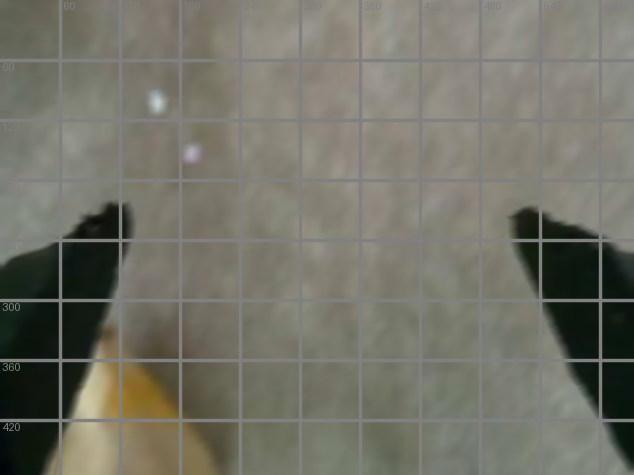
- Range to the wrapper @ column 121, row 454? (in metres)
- 0.171 m.
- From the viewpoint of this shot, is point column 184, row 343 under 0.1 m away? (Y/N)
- N.
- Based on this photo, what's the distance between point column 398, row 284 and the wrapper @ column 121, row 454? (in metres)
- 0.142 m.
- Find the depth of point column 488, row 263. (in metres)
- 0.246 m.
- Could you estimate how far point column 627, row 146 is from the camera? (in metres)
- 0.255 m.
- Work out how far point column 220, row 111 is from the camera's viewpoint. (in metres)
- 0.267 m.
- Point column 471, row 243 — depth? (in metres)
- 0.248 m.
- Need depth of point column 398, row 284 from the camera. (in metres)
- 0.245 m.
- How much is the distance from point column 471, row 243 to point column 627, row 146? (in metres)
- 0.091 m.
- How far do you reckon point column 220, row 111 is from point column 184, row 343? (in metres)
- 0.100 m.
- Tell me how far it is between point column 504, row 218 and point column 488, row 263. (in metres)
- 0.021 m.
